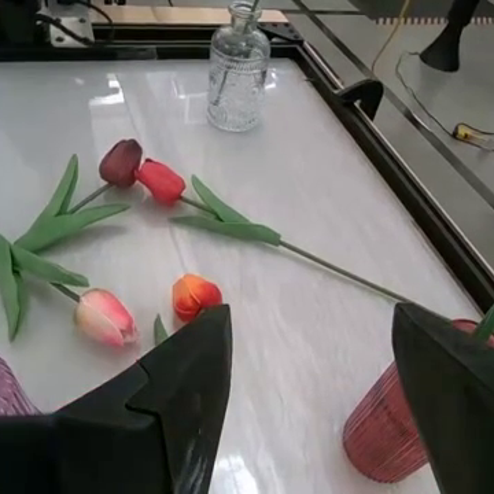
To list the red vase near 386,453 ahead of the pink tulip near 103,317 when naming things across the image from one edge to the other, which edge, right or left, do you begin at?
right
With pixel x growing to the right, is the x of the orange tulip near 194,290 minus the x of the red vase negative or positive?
negative
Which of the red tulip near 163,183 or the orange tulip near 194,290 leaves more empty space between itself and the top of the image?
the orange tulip
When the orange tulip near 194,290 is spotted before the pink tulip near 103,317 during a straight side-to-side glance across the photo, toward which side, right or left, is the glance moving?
left
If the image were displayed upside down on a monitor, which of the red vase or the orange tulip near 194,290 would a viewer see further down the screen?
the orange tulip
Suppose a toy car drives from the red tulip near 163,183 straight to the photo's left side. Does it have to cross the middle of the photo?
no
